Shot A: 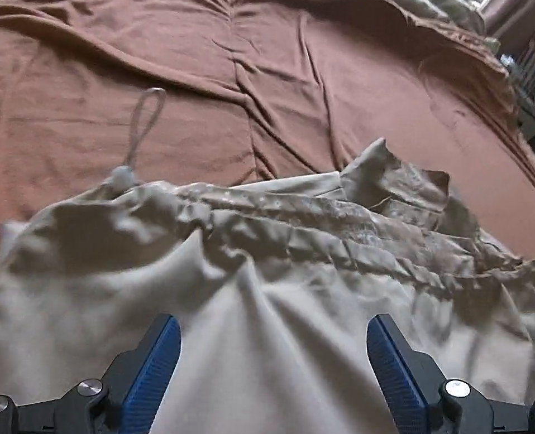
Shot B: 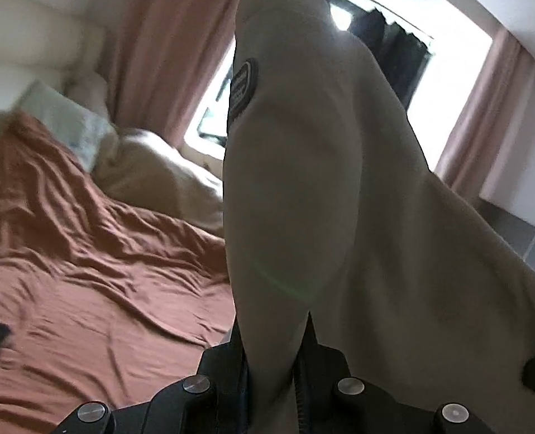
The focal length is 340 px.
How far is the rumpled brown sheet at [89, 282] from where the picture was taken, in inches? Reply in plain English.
30.2 in.
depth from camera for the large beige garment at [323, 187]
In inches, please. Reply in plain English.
I'd estimate 3.7 in.
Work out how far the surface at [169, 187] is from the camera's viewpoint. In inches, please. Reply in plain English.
Roughly 51.5 in from the viewpoint.
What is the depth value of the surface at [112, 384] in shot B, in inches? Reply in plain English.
The surface at [112, 384] in shot B sits about 20.4 in away.
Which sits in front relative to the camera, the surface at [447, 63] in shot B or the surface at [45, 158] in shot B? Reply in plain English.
The surface at [45, 158] in shot B is in front.
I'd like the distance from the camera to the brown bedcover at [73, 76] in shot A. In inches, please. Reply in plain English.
It's about 10.4 in away.
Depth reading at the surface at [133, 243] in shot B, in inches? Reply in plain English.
I'd estimate 39.5 in.
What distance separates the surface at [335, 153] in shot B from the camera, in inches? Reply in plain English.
3.8 in, roughly.
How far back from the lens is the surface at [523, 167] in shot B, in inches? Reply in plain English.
Looks like 74.0 in.
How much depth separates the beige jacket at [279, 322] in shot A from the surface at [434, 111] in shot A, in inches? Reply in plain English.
Around 13.3 in deeper.
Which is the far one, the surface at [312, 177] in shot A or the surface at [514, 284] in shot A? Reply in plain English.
That's the surface at [514, 284] in shot A.
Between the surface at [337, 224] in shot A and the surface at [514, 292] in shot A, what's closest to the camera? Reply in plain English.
The surface at [337, 224] in shot A is closest.
